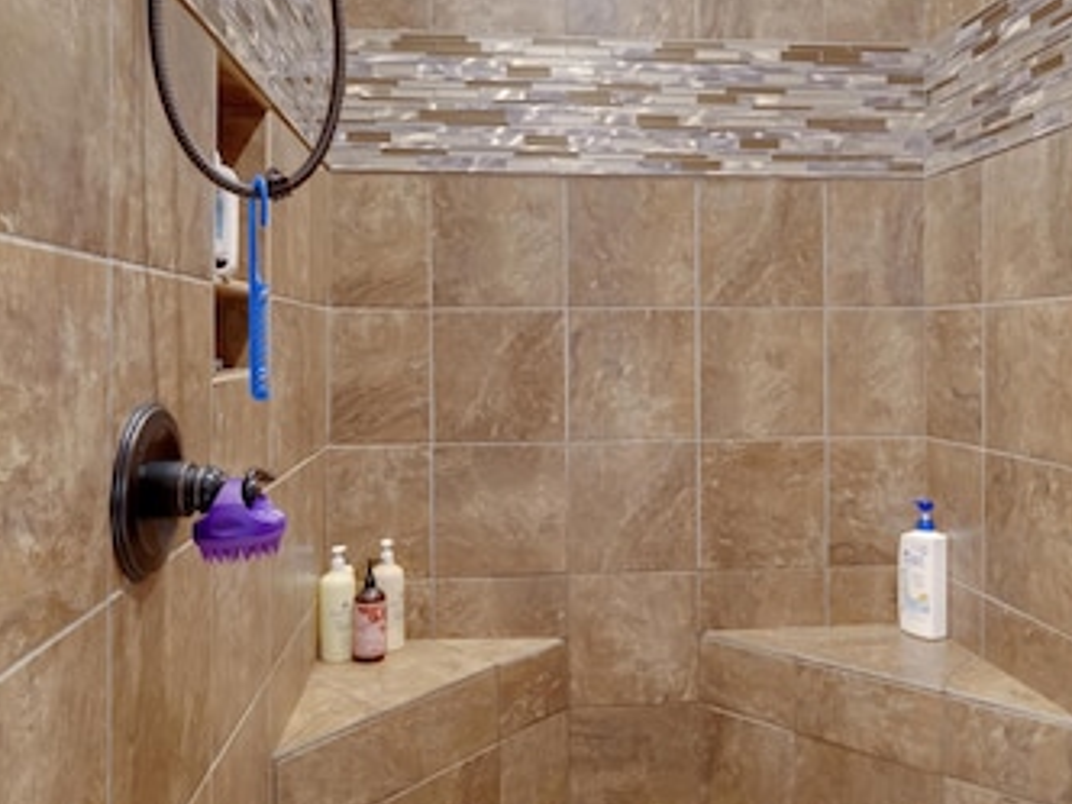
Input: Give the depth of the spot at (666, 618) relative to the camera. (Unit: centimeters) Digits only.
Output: 177.2
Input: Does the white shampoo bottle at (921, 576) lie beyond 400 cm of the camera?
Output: no
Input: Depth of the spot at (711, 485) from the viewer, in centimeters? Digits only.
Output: 177.9
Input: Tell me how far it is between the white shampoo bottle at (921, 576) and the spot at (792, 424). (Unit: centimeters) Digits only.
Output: 31.8
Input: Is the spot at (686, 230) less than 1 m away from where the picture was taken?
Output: no
